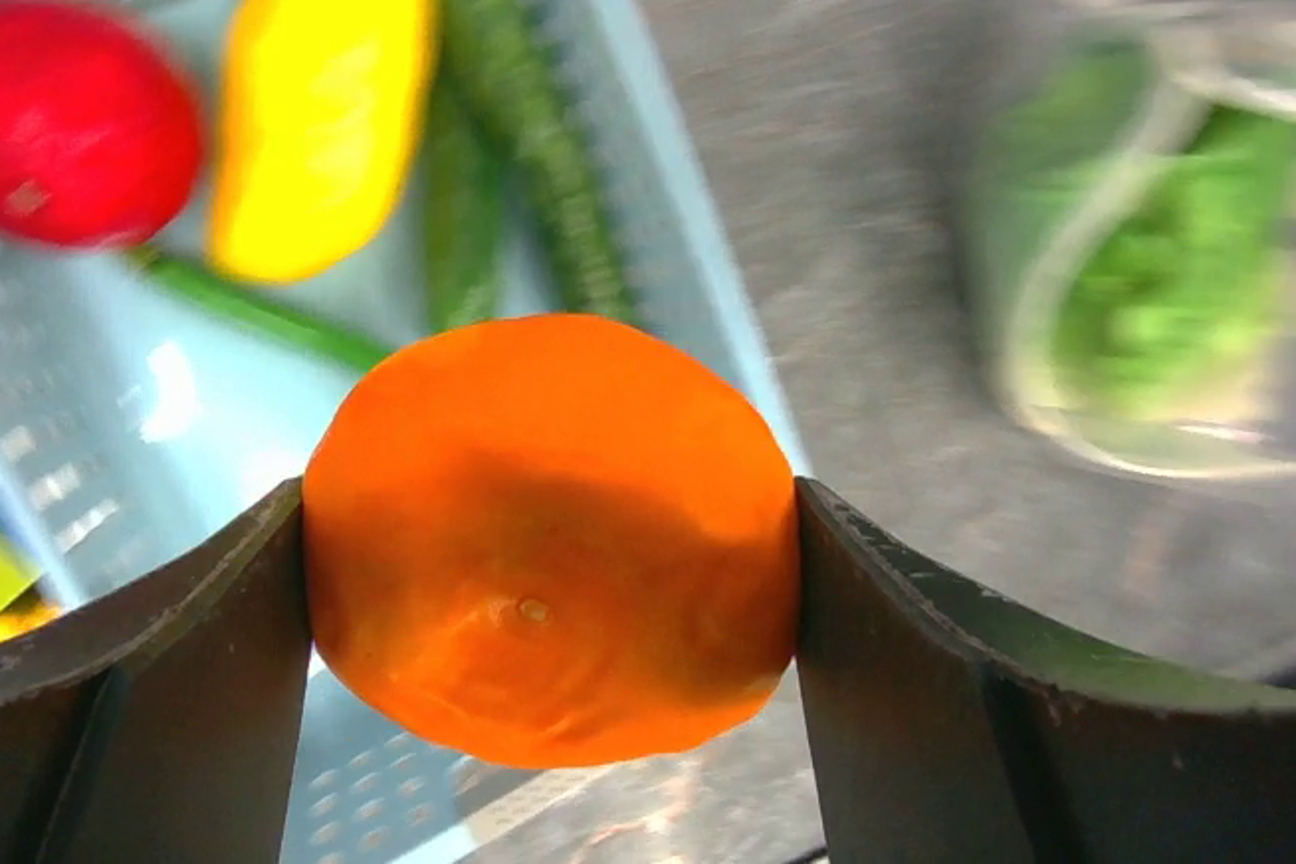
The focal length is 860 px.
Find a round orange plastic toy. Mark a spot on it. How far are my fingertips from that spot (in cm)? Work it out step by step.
Where the fingertips would meet: pixel (561, 498), depth ≈ 14.9 cm
Round orange plastic toy: pixel (551, 538), depth ≈ 11.4 cm
Forward = object depth - fingertip depth = 11.4 - 14.9 = -3.5 cm
Right of the fingertips ≈ -0.1 cm
Down from the fingertips ≈ 0.1 cm
Distance = √(forward² + right² + down²) = √((-3.5)² + (-0.1)² + 0.1²) = 3.5 cm
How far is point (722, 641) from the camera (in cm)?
11.7
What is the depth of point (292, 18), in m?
0.26
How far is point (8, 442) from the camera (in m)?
0.22
